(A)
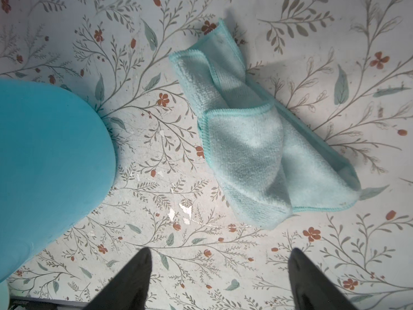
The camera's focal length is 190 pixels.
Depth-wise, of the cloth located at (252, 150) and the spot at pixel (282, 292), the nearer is the cloth located at (252, 150).
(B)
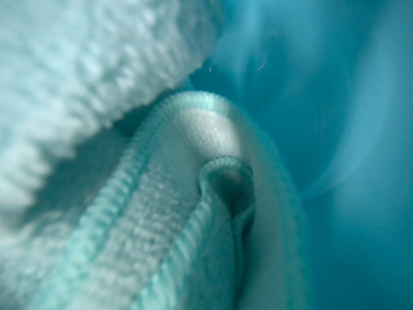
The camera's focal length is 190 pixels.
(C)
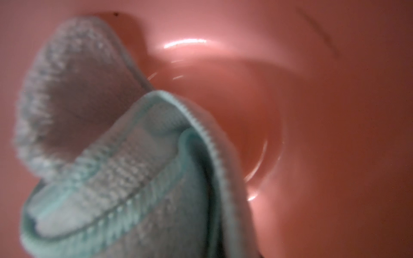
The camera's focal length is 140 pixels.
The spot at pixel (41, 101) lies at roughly 5.3 centimeters from the camera.
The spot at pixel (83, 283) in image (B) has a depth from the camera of 5.7 centimeters.
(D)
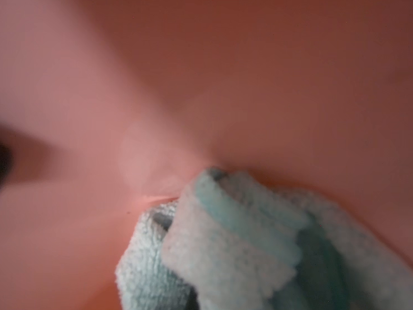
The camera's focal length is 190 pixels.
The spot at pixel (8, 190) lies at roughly 7.1 centimeters from the camera.
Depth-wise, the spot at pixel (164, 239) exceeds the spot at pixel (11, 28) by 2.4 centimeters.
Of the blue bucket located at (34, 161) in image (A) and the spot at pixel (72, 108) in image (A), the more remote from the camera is the spot at pixel (72, 108) in image (A).
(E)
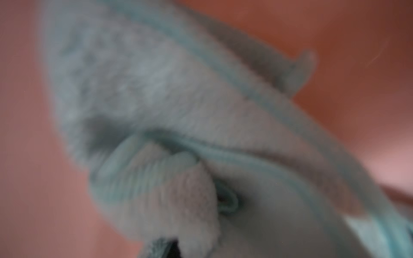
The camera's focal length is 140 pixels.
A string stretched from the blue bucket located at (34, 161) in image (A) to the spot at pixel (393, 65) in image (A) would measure 32.6 centimeters.
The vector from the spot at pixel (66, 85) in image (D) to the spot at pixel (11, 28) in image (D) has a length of 1.5 centimeters.
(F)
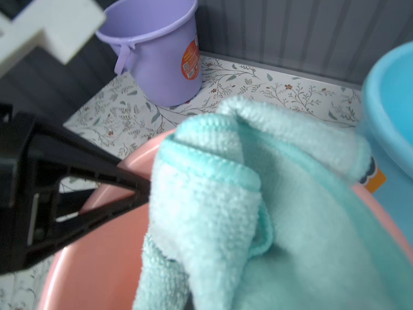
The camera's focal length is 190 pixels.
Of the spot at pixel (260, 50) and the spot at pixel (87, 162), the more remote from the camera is the spot at pixel (260, 50).
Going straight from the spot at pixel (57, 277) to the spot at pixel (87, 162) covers 8.2 centimeters.
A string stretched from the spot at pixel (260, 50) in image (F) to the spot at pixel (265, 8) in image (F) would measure 10.4 centimeters.
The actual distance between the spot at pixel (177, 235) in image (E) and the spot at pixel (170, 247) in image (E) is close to 0.7 centimeters.
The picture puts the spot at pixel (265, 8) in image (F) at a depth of 44.5 centimeters.
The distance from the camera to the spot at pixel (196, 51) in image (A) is 16.5 centimeters.
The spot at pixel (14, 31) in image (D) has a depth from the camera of 4.9 centimeters.
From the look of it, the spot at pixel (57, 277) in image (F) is 13.4 centimeters from the camera.
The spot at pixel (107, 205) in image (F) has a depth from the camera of 13.3 centimeters.
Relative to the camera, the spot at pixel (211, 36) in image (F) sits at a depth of 60.6 centimeters.
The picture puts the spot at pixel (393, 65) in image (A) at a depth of 15.7 centimeters.
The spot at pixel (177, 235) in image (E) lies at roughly 6.7 centimeters from the camera.
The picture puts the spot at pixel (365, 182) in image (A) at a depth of 18.8 centimeters.
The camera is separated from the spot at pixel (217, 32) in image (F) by 58.0 centimeters.
